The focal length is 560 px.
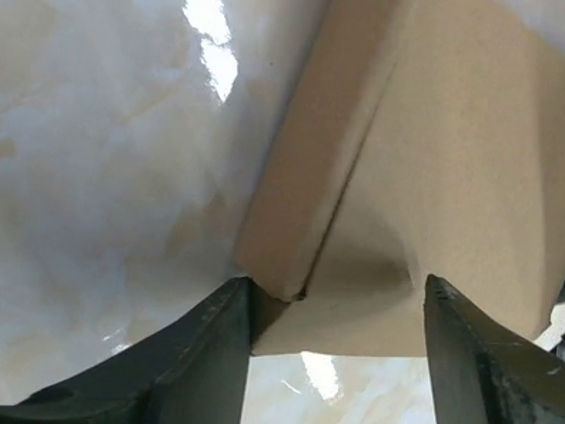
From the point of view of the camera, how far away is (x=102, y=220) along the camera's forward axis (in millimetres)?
130

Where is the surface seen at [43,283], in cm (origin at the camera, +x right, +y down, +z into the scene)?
(-5.3, 1.6, 12.8)

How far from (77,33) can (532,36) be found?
112 millimetres

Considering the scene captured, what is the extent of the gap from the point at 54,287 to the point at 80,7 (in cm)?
6.1

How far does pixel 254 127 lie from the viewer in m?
0.14

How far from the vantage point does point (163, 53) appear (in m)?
0.12

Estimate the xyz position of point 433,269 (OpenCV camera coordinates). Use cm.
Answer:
(4.3, 1.6, 15.4)

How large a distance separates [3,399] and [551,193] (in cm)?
16.6

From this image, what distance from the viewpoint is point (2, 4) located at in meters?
0.10

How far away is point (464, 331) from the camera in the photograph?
0.10 meters

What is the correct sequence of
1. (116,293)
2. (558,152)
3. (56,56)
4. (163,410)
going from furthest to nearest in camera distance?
(558,152)
(116,293)
(56,56)
(163,410)

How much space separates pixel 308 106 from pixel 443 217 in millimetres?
48

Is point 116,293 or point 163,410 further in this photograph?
point 116,293

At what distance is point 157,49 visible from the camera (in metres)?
0.12

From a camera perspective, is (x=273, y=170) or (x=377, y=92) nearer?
(x=377, y=92)

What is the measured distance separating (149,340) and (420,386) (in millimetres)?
161

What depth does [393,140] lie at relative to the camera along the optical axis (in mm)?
129

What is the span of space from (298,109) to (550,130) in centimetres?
8.1

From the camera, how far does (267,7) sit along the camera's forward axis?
0.13m

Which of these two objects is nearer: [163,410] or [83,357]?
[163,410]

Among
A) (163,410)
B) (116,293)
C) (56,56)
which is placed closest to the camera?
(163,410)

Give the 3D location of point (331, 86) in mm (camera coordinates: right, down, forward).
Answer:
(12, -29, 129)

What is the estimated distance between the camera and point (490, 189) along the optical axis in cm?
15.6
